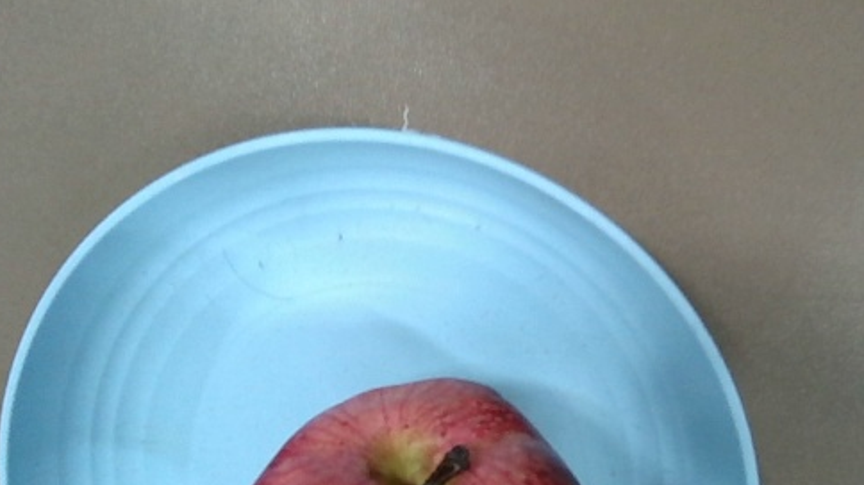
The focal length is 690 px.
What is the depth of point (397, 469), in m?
0.13
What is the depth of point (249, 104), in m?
0.18
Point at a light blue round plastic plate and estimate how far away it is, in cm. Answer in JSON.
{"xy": [297, 271], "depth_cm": 17.9}
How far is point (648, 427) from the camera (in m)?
0.18
